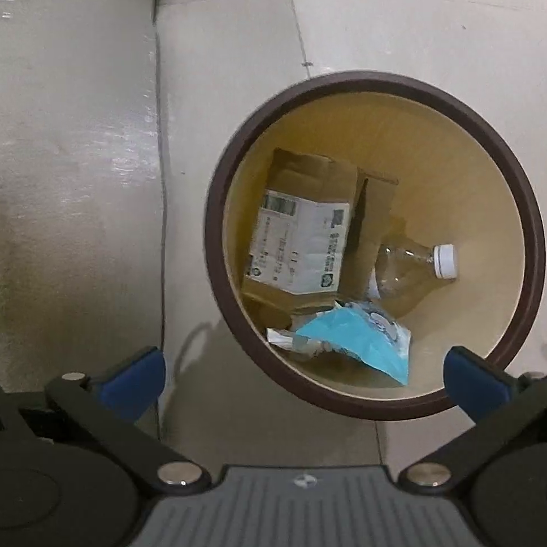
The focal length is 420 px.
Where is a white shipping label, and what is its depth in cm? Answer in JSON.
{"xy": [297, 246], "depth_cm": 32.8}
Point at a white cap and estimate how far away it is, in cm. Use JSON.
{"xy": [445, 254], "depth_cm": 37.1}
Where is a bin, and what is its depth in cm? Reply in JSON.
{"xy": [463, 190], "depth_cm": 34.1}
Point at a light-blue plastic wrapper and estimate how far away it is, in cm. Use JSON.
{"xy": [360, 330], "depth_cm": 31.4}
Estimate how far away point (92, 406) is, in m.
0.080
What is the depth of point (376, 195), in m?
0.376
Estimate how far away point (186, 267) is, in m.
0.507
